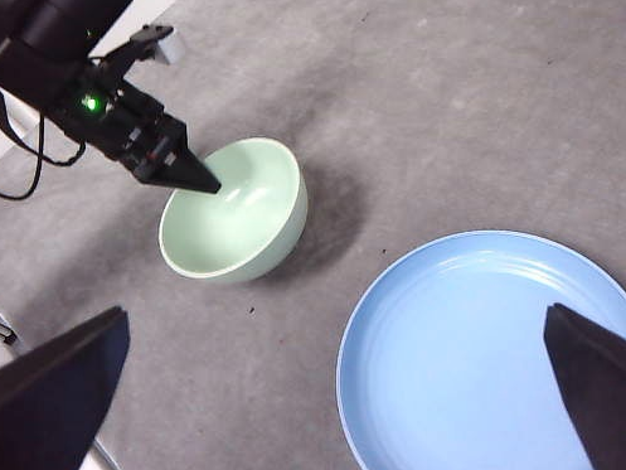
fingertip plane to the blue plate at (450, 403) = 20 centimeters
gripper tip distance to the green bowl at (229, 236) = 41 centimeters
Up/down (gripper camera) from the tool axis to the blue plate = down
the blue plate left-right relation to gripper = right
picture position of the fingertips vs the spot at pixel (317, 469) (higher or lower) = higher
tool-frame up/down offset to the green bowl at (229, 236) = 16 centimeters down
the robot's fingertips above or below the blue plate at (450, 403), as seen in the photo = above
